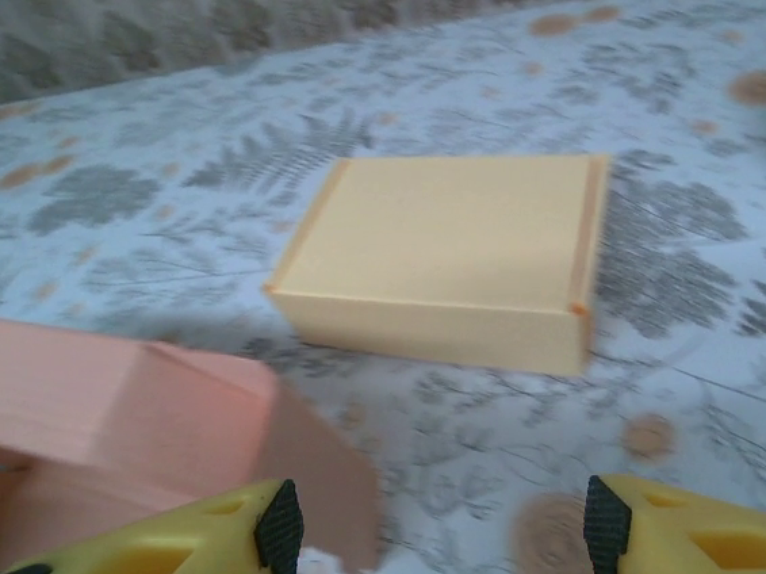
<question>How much more must the gripper move forward for its fingers to be level with the box at 435,259? A rough figure will do.</question>
<answer>~0.16 m</answer>
